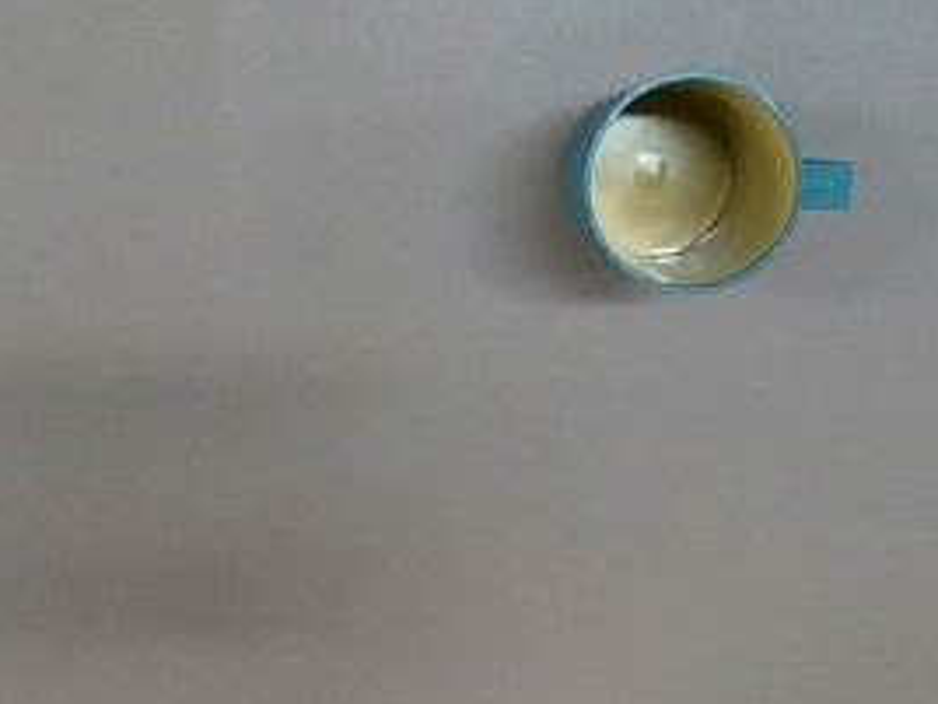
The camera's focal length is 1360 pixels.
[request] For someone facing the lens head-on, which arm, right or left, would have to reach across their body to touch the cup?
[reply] right
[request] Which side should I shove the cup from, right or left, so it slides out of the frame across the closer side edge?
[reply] left
